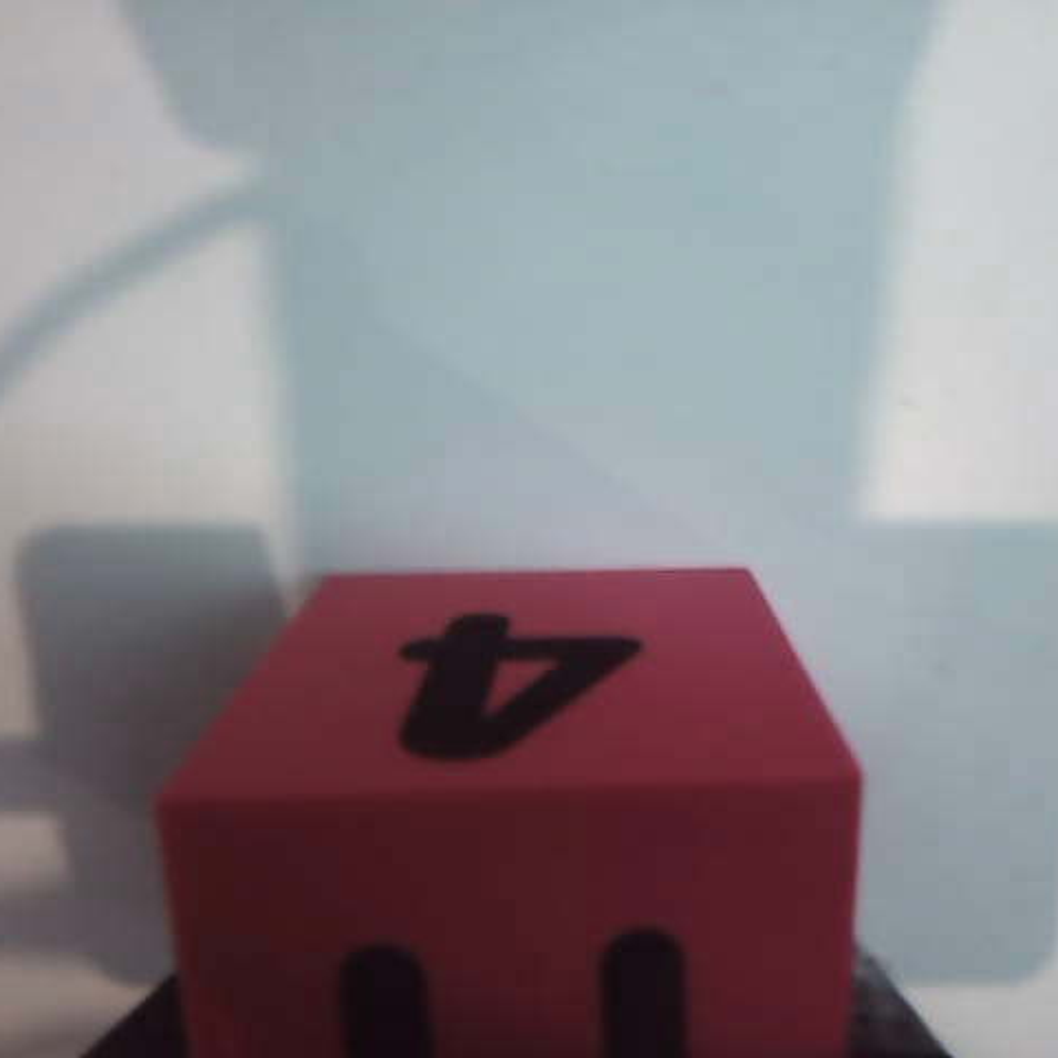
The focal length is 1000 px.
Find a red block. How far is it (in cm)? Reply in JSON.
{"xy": [541, 810], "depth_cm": 7.0}
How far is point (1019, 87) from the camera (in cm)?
10.8
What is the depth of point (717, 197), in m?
0.110
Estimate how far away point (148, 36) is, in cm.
10.4
